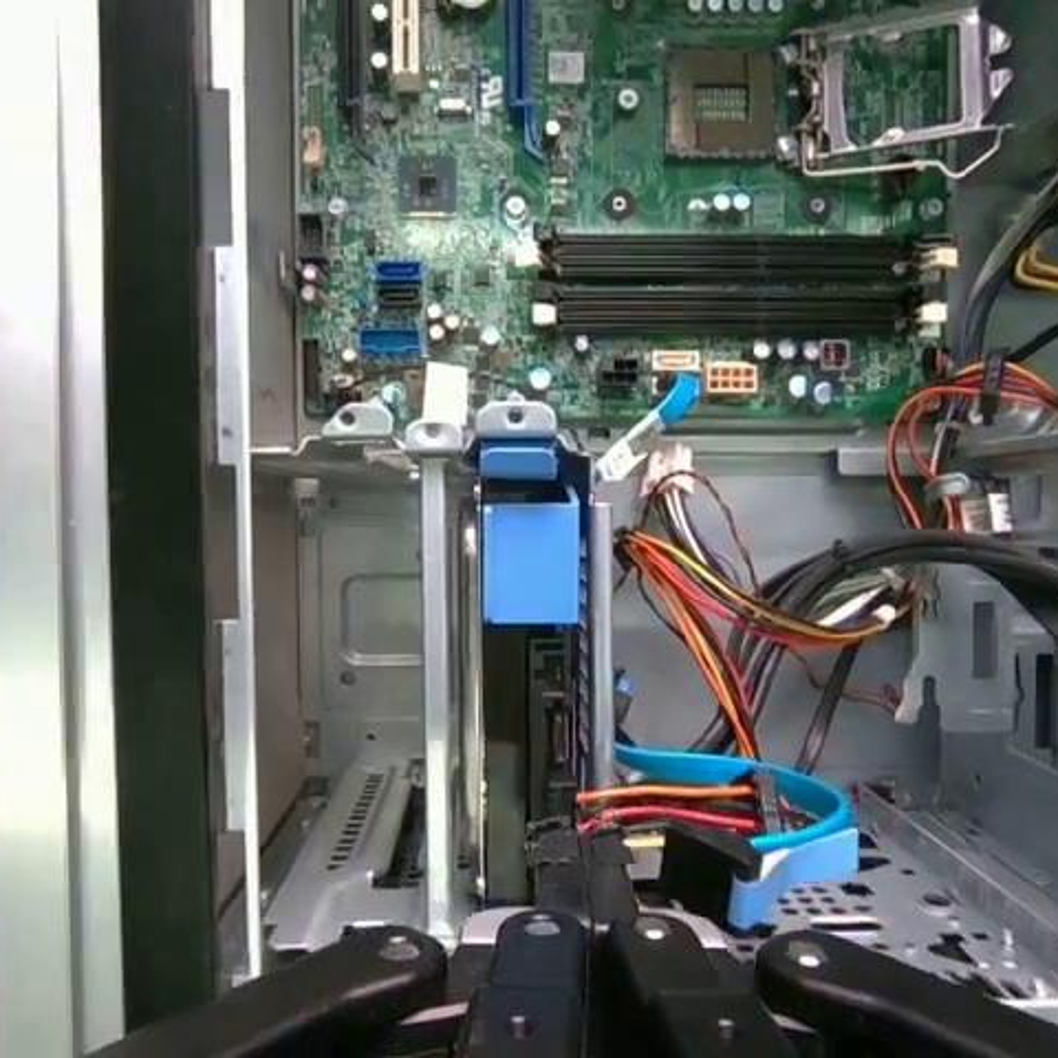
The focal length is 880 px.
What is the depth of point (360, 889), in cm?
22.7
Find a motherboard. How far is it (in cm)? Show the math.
Pixel: (558, 199)
Endpoints: (298, 213), (944, 213)
Size in pixels = 944 - 298 = 646 px
Physical size ~ 24.1 cm
Distance = focal length * physical size / size in pixels = 880 * 24.1 / 646 = 32.8 cm
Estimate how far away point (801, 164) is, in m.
0.32
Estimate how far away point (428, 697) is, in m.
0.20
